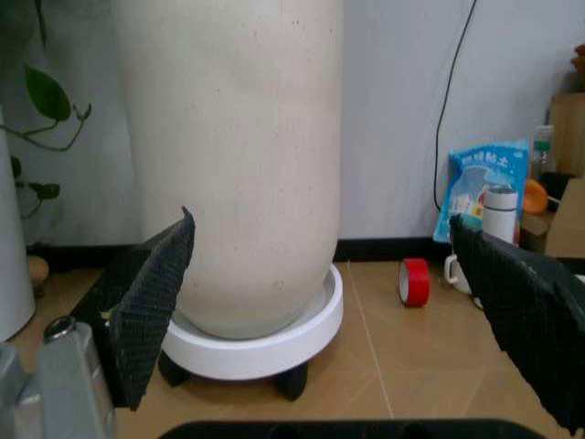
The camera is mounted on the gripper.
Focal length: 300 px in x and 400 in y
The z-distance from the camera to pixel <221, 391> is 54.5 centimetres.
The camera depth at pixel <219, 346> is 47.5 centimetres.
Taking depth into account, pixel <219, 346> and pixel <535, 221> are 76.8 centimetres apart.
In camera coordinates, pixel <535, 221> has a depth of 71.7 centimetres.
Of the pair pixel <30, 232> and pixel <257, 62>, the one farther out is pixel <30, 232>.
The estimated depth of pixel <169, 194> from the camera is 43.3 centimetres.
